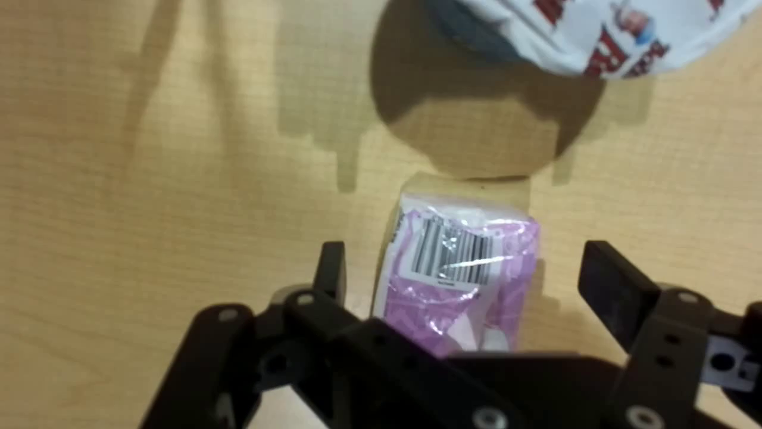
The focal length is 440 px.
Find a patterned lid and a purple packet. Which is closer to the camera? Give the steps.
Patterned lid: pixel (624, 41), depth ~ 10.1 cm
Purple packet: pixel (458, 285), depth ~ 18.2 cm
Depths: 10.1 < 18.2
Closer: patterned lid
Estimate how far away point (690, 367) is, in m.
0.08
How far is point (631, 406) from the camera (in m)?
0.07
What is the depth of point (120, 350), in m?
0.21
